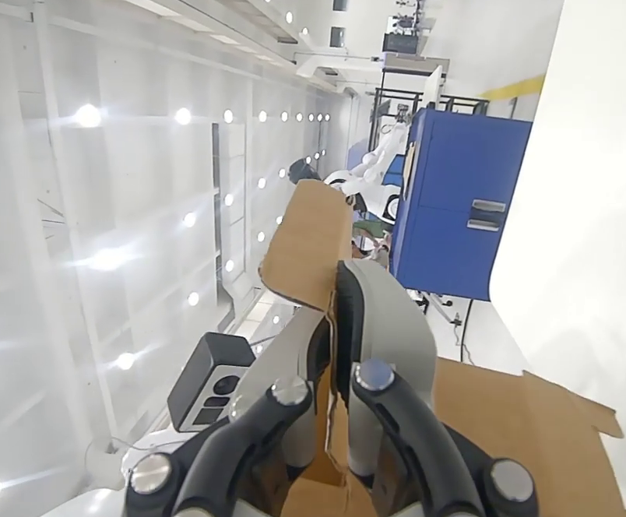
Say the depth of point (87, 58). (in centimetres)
391.6 centimetres

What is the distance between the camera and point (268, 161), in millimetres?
7347 millimetres

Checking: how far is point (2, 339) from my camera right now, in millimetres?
3297 millimetres

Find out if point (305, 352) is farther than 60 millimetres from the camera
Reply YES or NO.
YES

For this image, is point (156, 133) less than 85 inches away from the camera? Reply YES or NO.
NO

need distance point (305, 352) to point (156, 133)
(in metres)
5.480 metres

